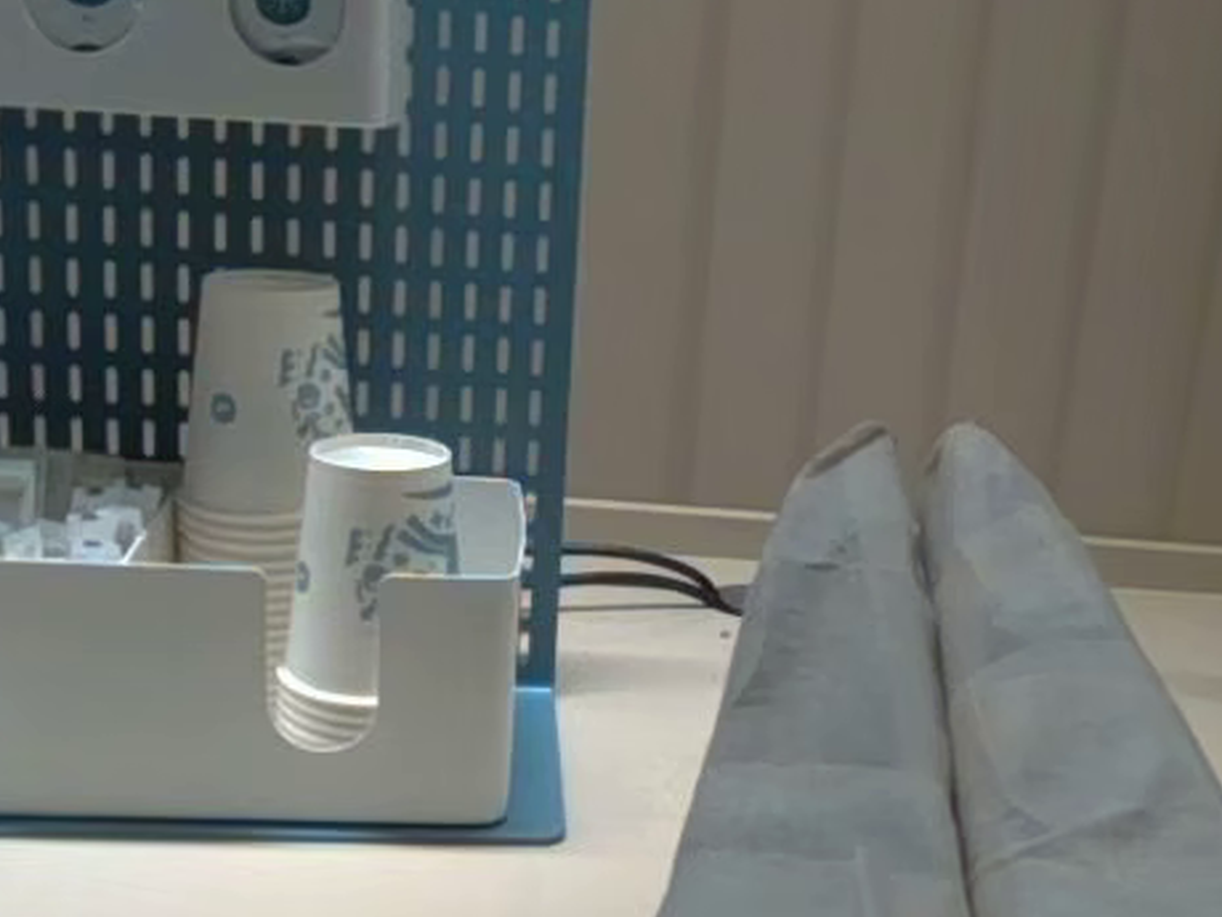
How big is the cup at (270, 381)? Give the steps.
Real size ≈ 9.4 cm
Edge pixels: (261, 516), (278, 272)
Apparent size = √((278 - 261)² + (516 - 272)²) = 245 px
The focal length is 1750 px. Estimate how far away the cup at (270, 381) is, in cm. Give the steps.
Distance = focal length × real size / apparent size = 1750 × 9.4 / 245 = 67.1 cm
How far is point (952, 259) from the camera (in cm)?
100.8
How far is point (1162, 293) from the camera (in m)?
1.02
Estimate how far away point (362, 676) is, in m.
0.64
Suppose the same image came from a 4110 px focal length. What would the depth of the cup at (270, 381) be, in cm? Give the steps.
Distance = focal length × real size / apparent size = 4110 × 9.4 / 245 = 157.7 cm
